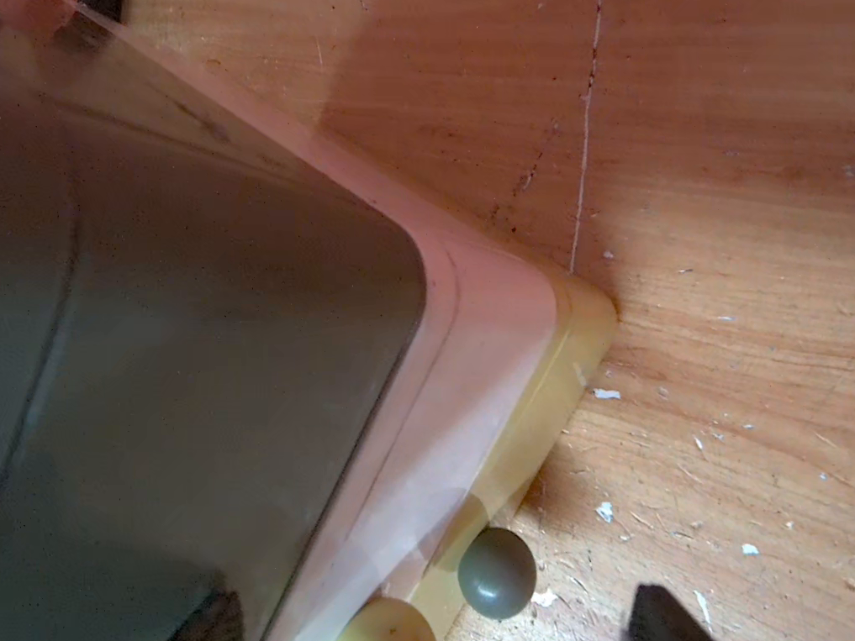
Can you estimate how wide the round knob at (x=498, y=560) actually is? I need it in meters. about 0.027 meters
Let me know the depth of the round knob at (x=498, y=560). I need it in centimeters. about 19.8 centimeters
